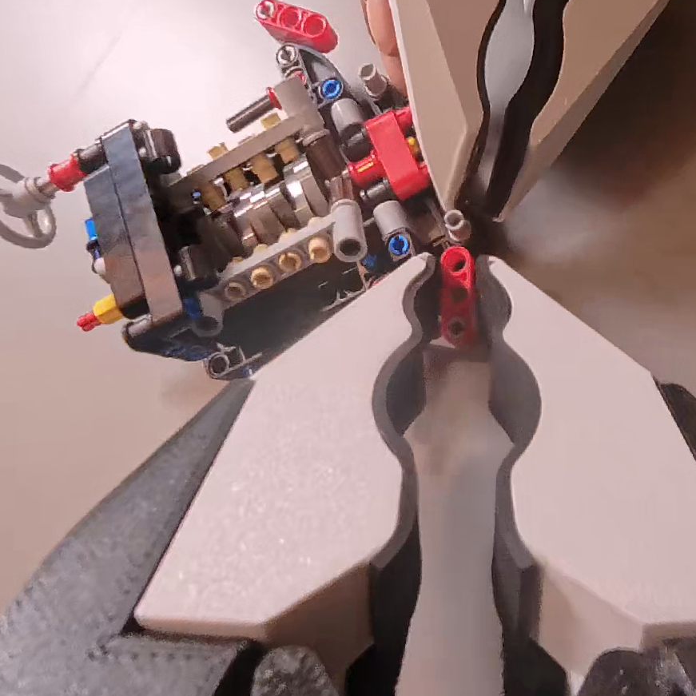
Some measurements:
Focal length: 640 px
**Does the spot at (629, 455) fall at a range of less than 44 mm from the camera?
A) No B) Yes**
A

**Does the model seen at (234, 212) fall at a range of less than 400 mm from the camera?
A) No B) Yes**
B

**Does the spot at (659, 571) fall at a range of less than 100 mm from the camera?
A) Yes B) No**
A

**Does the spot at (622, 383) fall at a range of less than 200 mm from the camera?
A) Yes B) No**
A

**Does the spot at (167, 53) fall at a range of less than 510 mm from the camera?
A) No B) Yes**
B

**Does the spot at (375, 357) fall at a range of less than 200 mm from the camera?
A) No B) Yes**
B

